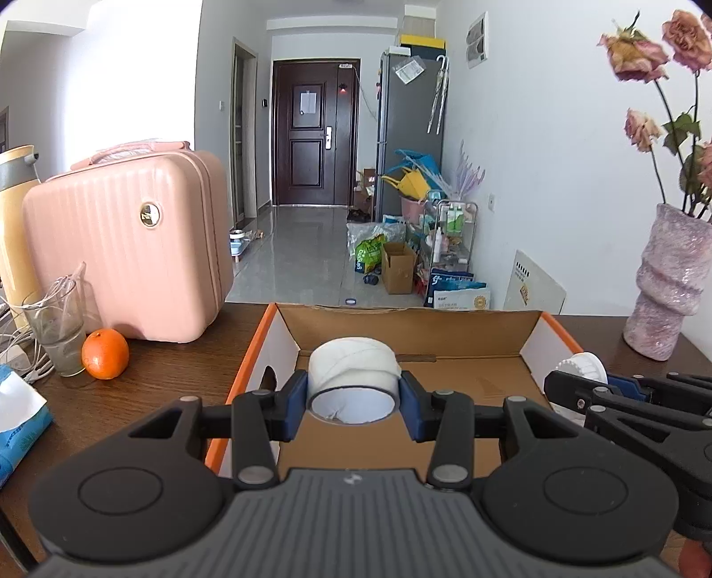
Which way does the pink suitcase at (144, 221) travel if it's shoved outward, away from the photo's middle, right or left?
left
Suppose the picture is shown in a mirror. Does the pink suitcase at (144, 221) then appear on the left?
no
